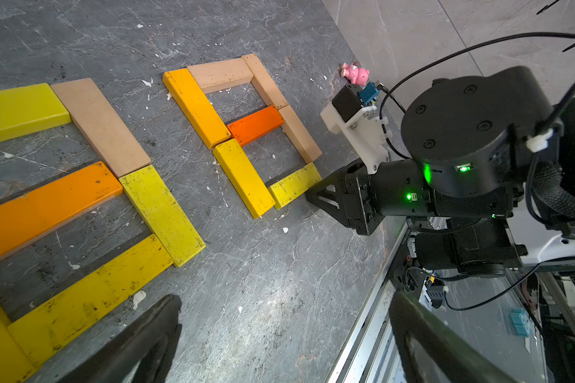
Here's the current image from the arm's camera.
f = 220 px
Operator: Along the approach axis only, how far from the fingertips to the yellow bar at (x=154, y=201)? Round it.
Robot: About 0.11 m.
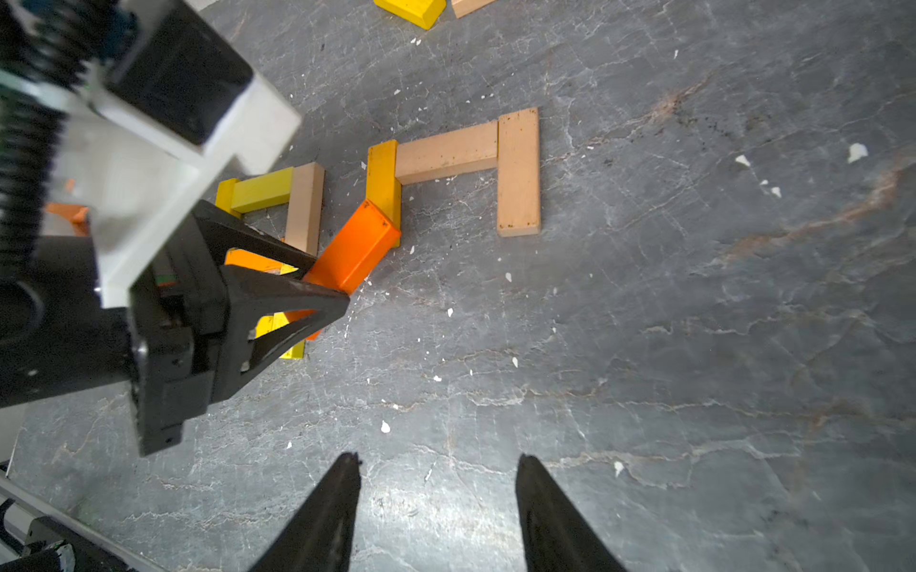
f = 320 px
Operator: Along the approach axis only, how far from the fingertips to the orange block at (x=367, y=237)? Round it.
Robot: About 0.12 m.
